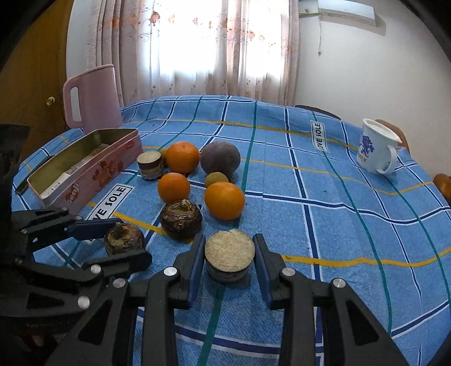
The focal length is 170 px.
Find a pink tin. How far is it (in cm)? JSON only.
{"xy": [85, 164], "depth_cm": 16.6}
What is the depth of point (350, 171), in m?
0.264
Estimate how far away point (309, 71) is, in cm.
177.7
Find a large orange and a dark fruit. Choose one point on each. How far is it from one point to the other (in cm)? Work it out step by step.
Large orange: pixel (224, 200), depth ≈ 15.7 cm
Dark fruit: pixel (180, 218), depth ≈ 14.4 cm
Gap across the image ≈ 4.1 cm
Depth gap = 15.7 - 14.4 = 1.3 cm
Distance = √(gap across the image² + depth gap²) = √(4.1² + 1.3²) = 4.3 cm
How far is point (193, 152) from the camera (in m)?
0.222
